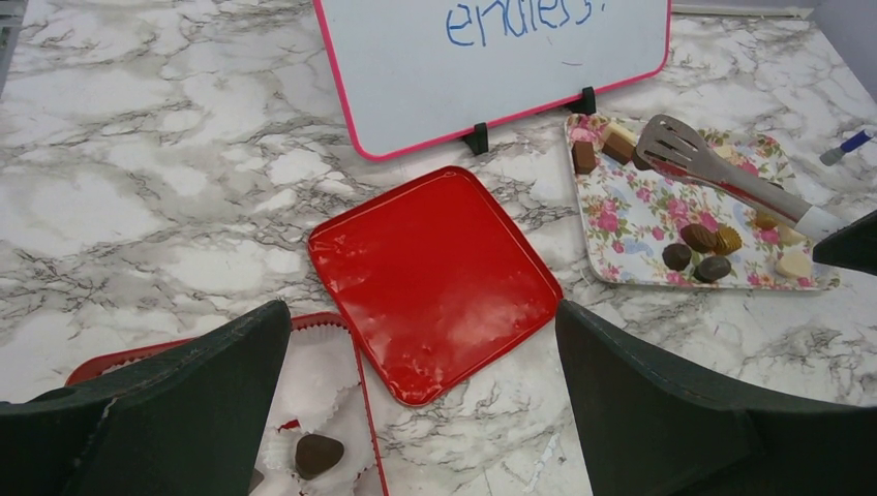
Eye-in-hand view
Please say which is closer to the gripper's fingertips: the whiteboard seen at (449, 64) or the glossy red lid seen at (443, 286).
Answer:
the glossy red lid
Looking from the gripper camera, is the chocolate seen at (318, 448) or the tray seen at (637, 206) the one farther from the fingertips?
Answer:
the tray
